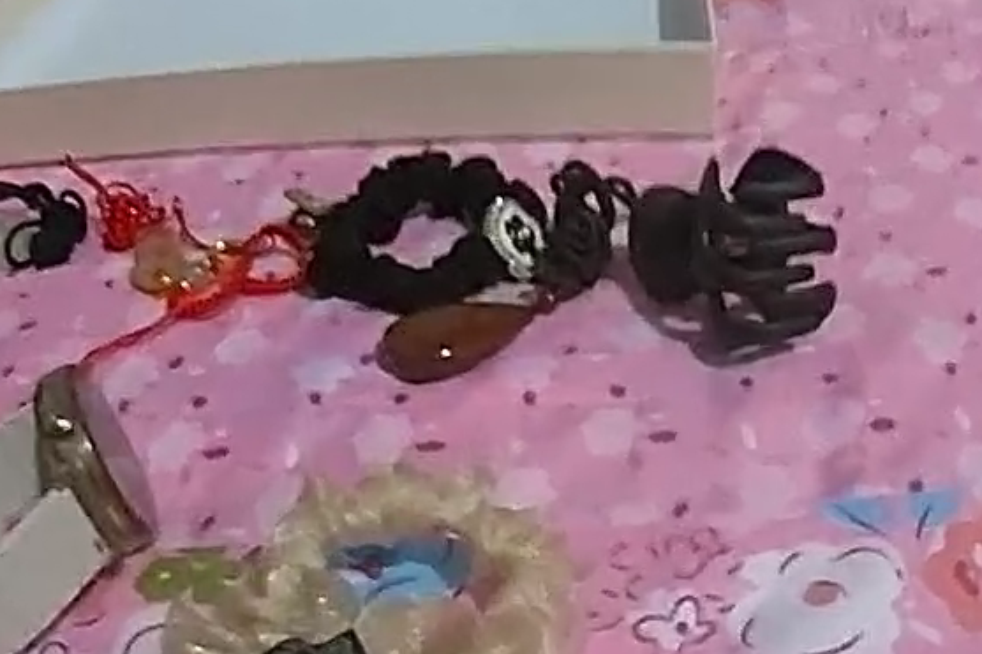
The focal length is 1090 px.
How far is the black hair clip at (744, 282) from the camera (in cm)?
27.7
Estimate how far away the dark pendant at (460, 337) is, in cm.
27.9
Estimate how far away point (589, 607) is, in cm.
20.6
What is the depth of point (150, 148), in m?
0.377
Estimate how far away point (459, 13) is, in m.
0.457
